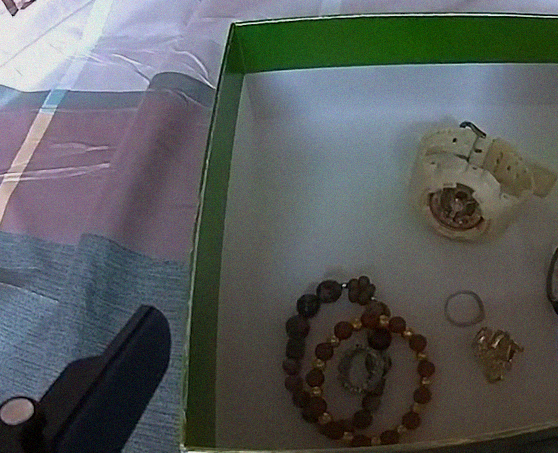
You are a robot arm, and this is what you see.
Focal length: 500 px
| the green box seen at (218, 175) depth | 8.3 inches |
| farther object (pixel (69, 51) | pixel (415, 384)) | Pixel (69, 51) |
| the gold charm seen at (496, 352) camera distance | 7.6 inches |
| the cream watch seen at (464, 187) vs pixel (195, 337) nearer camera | Pixel (195, 337) |
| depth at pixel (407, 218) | 9.8 inches |
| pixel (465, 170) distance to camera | 8.3 inches |
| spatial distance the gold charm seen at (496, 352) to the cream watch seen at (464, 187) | 3.0 inches |
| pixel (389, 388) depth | 8.1 inches |
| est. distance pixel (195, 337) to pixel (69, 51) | 11.7 inches |
